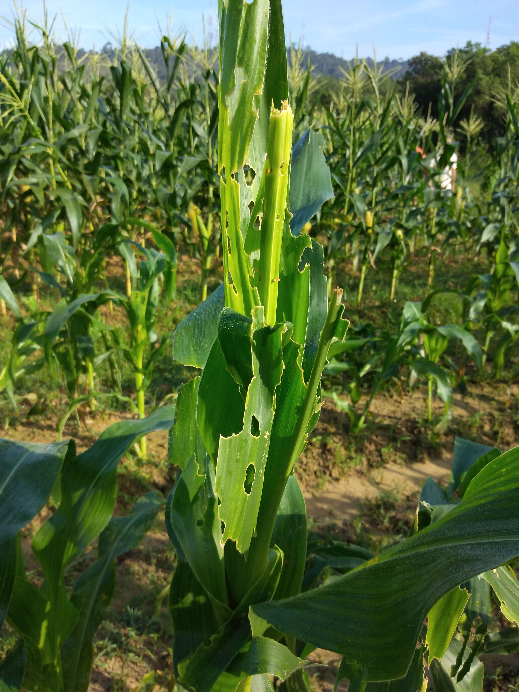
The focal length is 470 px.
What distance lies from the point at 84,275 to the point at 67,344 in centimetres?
33

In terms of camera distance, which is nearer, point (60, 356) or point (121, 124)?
point (60, 356)

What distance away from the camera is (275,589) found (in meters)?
0.88

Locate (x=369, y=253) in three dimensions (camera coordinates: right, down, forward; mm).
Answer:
(929, -785, 3979)

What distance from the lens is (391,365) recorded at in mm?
2391

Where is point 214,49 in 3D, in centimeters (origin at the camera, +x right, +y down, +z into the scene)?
(-43, -282, 447)

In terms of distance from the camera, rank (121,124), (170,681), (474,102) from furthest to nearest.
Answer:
(474,102), (121,124), (170,681)

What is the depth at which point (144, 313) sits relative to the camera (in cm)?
211

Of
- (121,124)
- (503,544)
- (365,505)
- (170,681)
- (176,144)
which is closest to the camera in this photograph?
(503,544)

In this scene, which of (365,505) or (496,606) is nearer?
(496,606)

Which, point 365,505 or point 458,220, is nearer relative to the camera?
point 365,505

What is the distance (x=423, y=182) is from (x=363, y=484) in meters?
3.41

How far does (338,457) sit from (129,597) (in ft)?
3.68

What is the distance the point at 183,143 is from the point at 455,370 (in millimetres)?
3614

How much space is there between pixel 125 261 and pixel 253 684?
10.7 ft

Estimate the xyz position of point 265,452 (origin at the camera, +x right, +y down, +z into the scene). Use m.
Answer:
(0.01, 0.16, 0.70)

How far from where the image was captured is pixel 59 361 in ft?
7.18

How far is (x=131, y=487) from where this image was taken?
209 centimetres

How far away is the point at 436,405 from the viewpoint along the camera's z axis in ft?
9.16

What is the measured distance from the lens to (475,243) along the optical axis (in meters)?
4.78

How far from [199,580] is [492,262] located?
4327mm

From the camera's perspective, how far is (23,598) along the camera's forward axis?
97 centimetres

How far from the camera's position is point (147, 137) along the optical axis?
13.4ft
